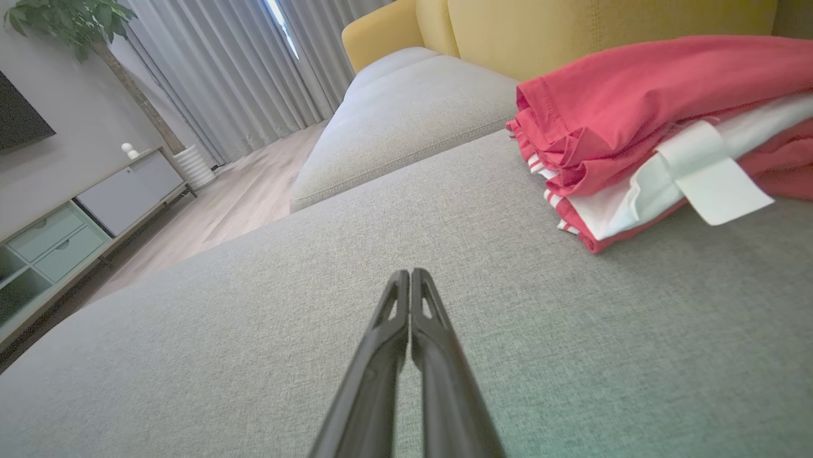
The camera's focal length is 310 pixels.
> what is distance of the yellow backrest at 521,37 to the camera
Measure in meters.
0.638 meters
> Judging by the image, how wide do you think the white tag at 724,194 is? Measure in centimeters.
2.8 centimeters
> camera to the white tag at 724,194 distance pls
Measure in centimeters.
13.9 centimeters
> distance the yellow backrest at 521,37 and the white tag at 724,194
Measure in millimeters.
662 millimeters
